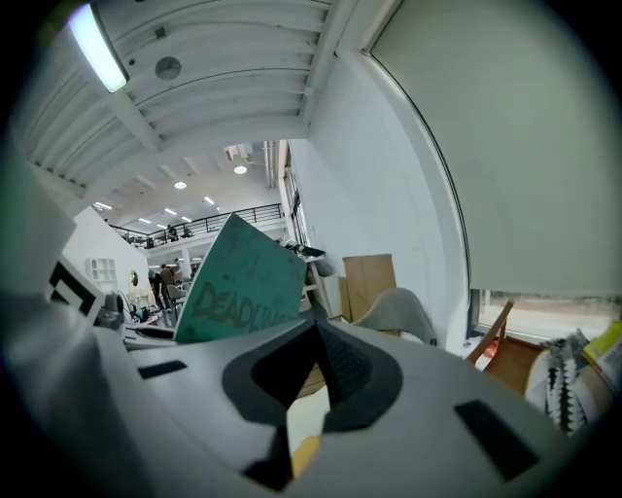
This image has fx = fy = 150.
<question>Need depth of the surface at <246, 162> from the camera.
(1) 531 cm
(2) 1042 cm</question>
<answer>1</answer>
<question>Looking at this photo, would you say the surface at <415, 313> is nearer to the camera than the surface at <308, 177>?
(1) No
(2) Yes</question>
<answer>2</answer>
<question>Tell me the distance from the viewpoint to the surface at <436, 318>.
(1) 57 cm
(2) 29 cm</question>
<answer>1</answer>
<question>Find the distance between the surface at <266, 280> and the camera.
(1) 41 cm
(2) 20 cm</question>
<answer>2</answer>
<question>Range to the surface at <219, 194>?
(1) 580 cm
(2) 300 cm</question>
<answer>1</answer>
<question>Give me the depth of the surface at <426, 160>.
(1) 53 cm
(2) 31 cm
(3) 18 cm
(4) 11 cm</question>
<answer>1</answer>
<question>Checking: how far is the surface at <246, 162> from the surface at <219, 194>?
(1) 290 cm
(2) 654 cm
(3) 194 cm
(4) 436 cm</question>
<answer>3</answer>
